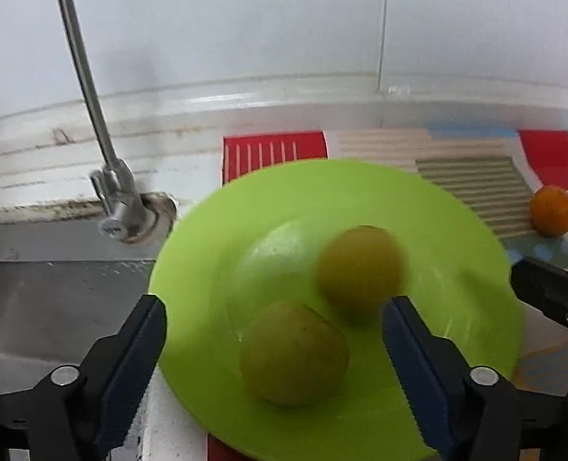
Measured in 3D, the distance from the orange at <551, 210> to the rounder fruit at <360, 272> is 17.6 cm.
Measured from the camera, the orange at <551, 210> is 23.6 cm away.
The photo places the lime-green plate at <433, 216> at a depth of 24.9 cm.
